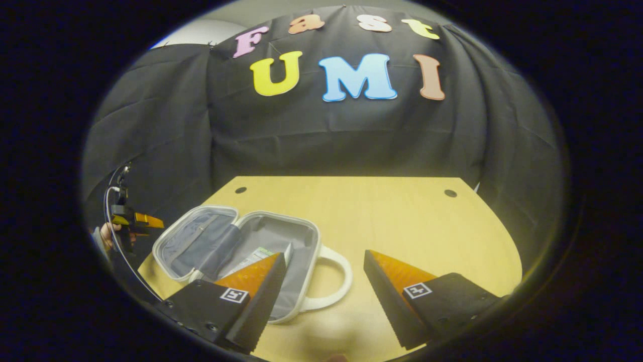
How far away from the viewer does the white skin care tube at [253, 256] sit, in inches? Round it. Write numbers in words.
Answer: twelve inches
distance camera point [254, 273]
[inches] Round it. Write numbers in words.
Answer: four inches
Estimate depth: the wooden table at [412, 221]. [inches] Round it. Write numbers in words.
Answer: sixteen inches
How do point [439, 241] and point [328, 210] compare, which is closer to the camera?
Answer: point [439, 241]
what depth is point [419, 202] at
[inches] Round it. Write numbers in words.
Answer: nineteen inches
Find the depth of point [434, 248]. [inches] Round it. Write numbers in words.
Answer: twelve inches
